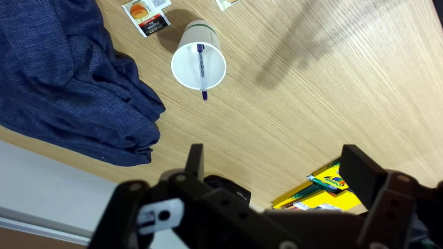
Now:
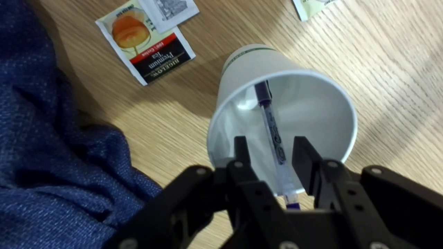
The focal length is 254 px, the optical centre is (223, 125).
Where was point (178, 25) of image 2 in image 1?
[161, 9]
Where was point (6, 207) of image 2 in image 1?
[85, 92]
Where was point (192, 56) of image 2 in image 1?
[169, 24]
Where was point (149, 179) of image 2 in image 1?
[148, 86]
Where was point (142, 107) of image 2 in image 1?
[144, 47]
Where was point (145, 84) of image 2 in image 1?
[146, 36]
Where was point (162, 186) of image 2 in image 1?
[155, 91]
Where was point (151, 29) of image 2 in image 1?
[148, 10]
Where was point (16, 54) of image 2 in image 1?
[87, 21]
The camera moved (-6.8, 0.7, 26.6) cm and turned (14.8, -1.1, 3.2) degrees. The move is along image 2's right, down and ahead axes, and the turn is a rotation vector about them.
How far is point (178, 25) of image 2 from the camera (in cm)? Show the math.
In image 1: (161, 9)
Lens distortion: small
Without the rotation = (161, 9) rotated by (-14.8, 1.1, -3.2) degrees = (167, 85)
Shift in y = 85 - 25 = 60 px
Pixels from centre = 85 - 125 = -40 px
Depth = (focal length · move down - pixels from centre · move ahead) / shift = (254 · 0.7 - (-40) · 26.6) / 60 = (177.8 - (-1064)) / 60 = 1241.8 / 60 = 20.7 cm
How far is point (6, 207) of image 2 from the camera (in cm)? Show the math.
In image 1: (85, 92)
Lens distortion: small
Without the rotation = (85, 92) rotated by (-14.8, 1.1, -3.2) degrees = (91, 166)
Shift in x = 91 - 6 = 85 px
Pixels from centre = 91 - 223 = -132 px
Depth = (focal length · move right - pixels from centre · move ahead) / shift = (254 · (-6.8) - (-132) · 26.6) / 85 = (-1727.2 - (-3511.2)) / 85 = 1784 / 85 = 21.0 cm
